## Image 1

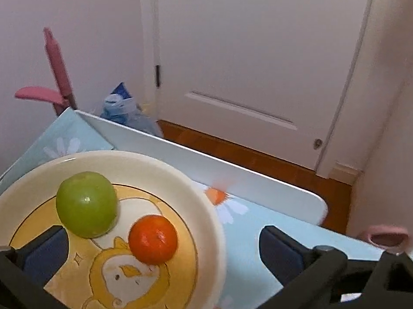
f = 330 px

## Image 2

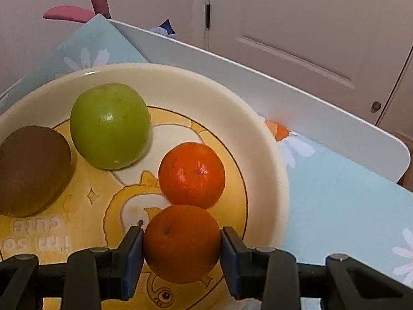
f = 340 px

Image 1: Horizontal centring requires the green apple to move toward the right.
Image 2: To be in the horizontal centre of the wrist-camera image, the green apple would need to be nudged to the right.
